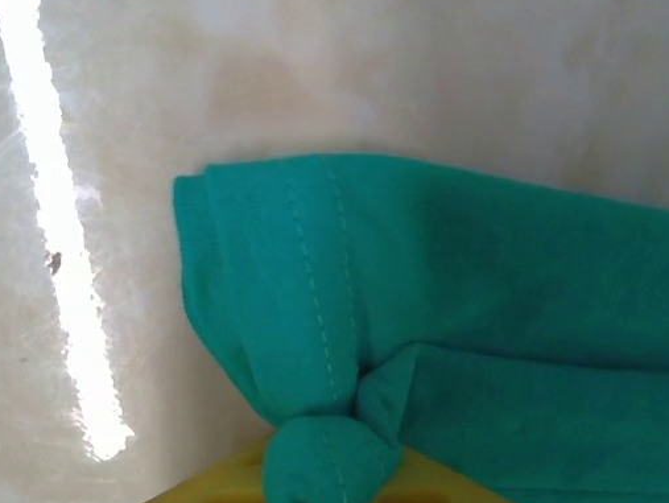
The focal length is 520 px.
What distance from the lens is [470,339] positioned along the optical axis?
3.45 inches

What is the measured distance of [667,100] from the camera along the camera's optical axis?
0.089m

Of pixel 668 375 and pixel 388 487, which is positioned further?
pixel 668 375

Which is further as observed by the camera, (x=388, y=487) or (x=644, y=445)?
(x=644, y=445)

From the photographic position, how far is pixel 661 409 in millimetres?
92

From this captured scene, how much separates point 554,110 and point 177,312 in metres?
0.071

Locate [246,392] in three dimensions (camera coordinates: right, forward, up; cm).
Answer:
(-1.4, 7.9, -2.2)

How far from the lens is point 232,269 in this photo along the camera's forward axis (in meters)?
0.075

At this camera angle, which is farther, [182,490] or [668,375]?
[668,375]

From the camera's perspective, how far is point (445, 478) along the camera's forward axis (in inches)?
2.87

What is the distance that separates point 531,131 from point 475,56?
1.6 centimetres

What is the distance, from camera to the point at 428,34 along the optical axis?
0.269ft

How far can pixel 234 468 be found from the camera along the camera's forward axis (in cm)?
7.7

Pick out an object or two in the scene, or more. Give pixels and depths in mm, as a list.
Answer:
- teal-green t-shirt [471, 289]: 86 mm

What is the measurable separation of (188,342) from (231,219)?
0.083 ft

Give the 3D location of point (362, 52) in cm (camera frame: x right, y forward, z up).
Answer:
(0.4, 8.1, 3.1)

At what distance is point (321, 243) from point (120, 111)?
0.037m

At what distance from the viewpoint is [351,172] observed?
79mm
